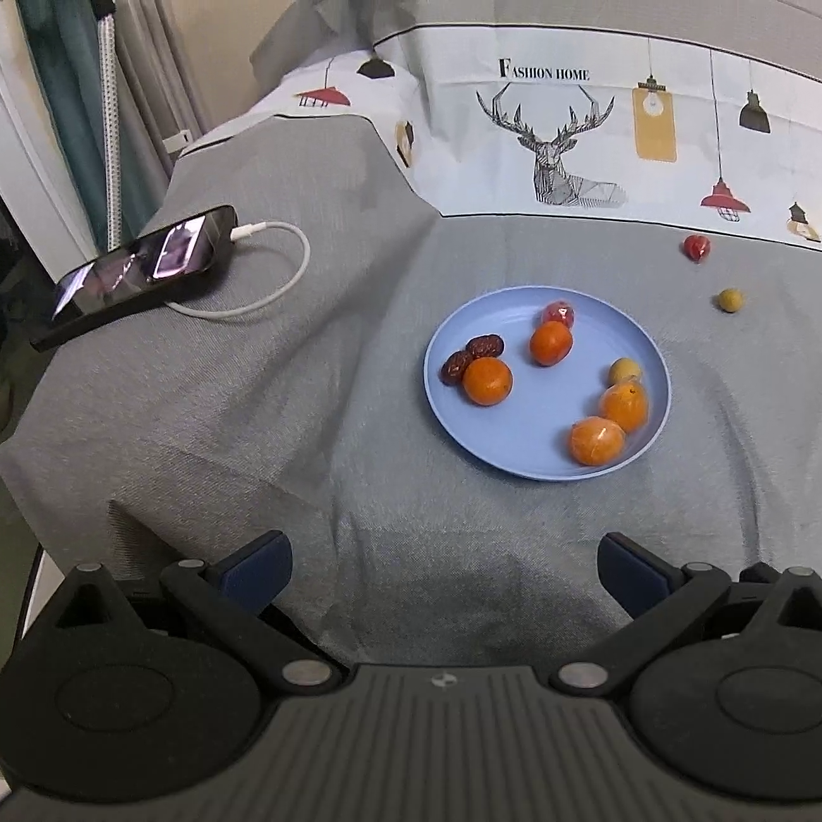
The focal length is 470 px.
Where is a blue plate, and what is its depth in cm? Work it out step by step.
Location: (518, 435)
Edge pixels: (425, 356), (669, 410)
Apparent size = √((669 - 425)² + (410 - 356)²) = 250 px
Real size ≈ 20.0 cm
Distance = focal length · real size / apparent size = 470 · 20.0 / 250 = 37.6 cm
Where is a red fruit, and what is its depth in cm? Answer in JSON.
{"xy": [698, 246], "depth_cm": 46.0}
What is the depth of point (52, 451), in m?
0.18
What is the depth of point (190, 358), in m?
0.22
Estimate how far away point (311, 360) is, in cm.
29.1
